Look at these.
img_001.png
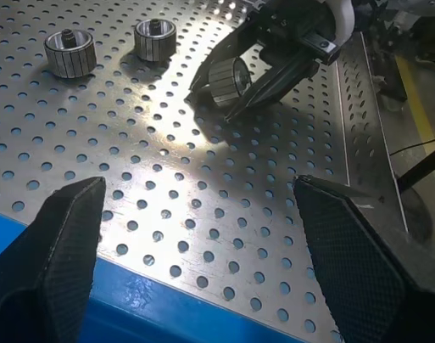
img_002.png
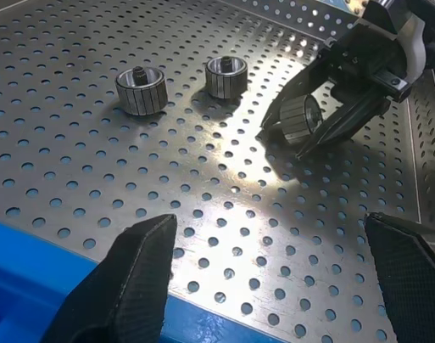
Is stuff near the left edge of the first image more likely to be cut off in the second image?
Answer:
no
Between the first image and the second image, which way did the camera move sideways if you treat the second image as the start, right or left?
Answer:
right
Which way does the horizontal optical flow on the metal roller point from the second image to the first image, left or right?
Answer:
left
